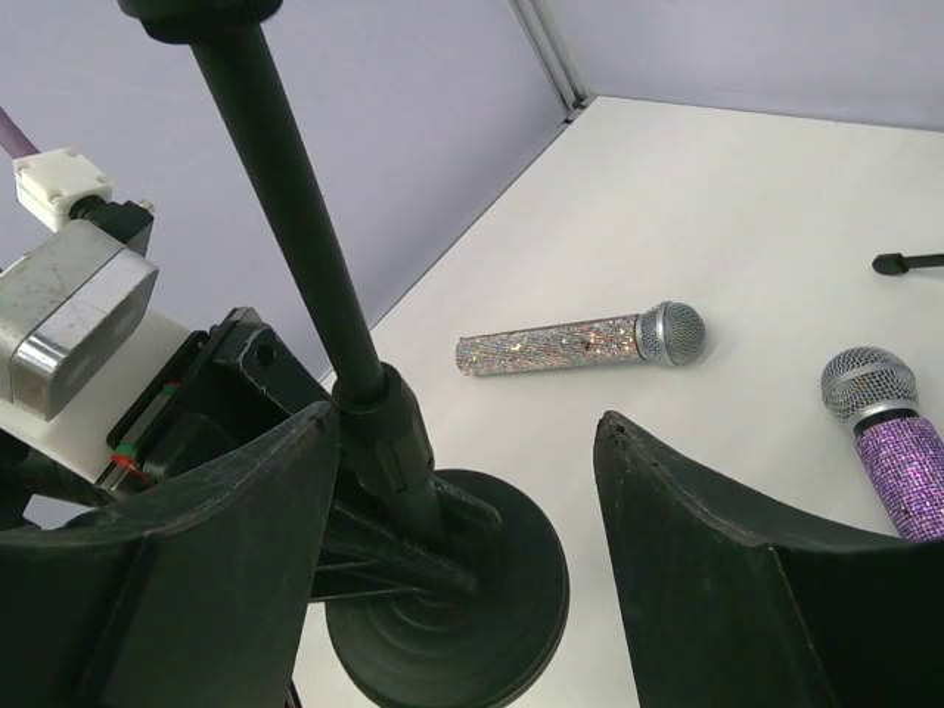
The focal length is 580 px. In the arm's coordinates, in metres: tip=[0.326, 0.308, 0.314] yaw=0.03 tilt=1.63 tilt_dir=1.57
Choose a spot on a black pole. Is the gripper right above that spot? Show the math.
Black pole: at (233, 59)
Where the gripper would land: (718, 685)
Gap right in the picture ≈ 0.013 m (measured parallel to the ground, though from here the point appears left of the landing spot)
Gap up in the picture ≈ 0.006 m
Picture right, in the arm's axes = (cos(yaw), sin(yaw)) = (cos(0.03), sin(0.03)) = (1.000, 0.030)
Picture up, in the arm's axes = (-sin(yaw), cos(yaw)) = (-0.030, 1.000)
Move = gap right * picture right + gap up * picture up = 0.013 * (1.000, 0.030) + 0.006 * (-0.030, 1.000) = (0.013, 0.006) m
New position = tip + move = (0.326, 0.308) + (0.013, 0.006) = (0.339, 0.314) m
Distance to move = sqrt(0.013^2 + 0.006^2) = 0.014 m
Lined up (within 0.02 m)? 0.014 < 0.02, so yes
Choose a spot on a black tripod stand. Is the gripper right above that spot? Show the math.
Black tripod stand: at (421, 645)
Where the gripper would land: (718, 685)
Gap right in the picture ≈ -0.079 m
Gap up in the picture ≈ -0.016 m (measured parallel to the ground, though from here the point appears above the landing spot)
Picture right, in the arm's axes = (cos(yaw), sin(yaw)) = (cos(0.03), sin(0.03)) = (1.000, 0.030)
Picture up, in the arm's axes = (-sin(yaw), cos(yaw)) = (-0.030, 1.000)
Move = gap right * picture right + gap up * picture up = -0.079 * (1.000, 0.030) + (-0.016) * (-0.030, 1.000) = (-0.079, -0.018) m
New position = tip + move = (0.326, 0.308) + (-0.079, -0.018) = (0.247, 0.290) m
Distance to move = sqrt((-0.079)^2 + (-0.018)^2) = 0.081 m
Lined up (within 0.02 m)? 0.081 >= 0.02, so no
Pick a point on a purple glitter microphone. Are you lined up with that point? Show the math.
Purple glitter microphone: at (866, 384)
Where the gripper would land: (718, 685)
Gap right in the picture ≈ 0.136 m
Gap up in the picture ≈ 0.132 m
Picture right, in the arm's axes = (cos(yaw), sin(yaw)) = (cos(0.03), sin(0.03)) = (1.000, 0.030)
Picture up, in the arm's axes = (-sin(yaw), cos(yaw)) = (-0.030, 1.000)
Move = gap right * picture right + gap up * picture up = 0.136 * (1.000, 0.030) + 0.132 * (-0.030, 1.000) = (0.132, 0.136) m
New position = tip + move = (0.326, 0.308) + (0.132, 0.136) = (0.458, 0.444) m
Distance to move = sqrt(0.132^2 + 0.136^2) = 0.190 m
Lined up (within 0.02 m)? 0.190 >= 0.02, so no
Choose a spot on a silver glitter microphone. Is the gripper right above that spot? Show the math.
Silver glitter microphone: at (664, 335)
Where the gripper would land: (718, 685)
Gap right in the picture ≈ 0.035 m (measured parallel to the ground, though from here the point appears left of the landing spot)
Gap up in the picture ≈ 0.222 m
Picture right, in the arm's axes = (cos(yaw), sin(yaw)) = (cos(0.03), sin(0.03)) = (1.000, 0.030)
Picture up, in the arm's axes = (-sin(yaw), cos(yaw)) = (-0.030, 1.000)
Move = gap right * picture right + gap up * picture up = 0.035 * (1.000, 0.030) + 0.222 * (-0.030, 1.000) = (0.028, 0.223) m
New position = tip + move = (0.326, 0.308) + (0.028, 0.223) = (0.354, 0.531) m
Distance to move = sqrt(0.028^2 + 0.223^2) = 0.225 m
Lined up (within 0.02 m)? 0.225 >= 0.02, so no
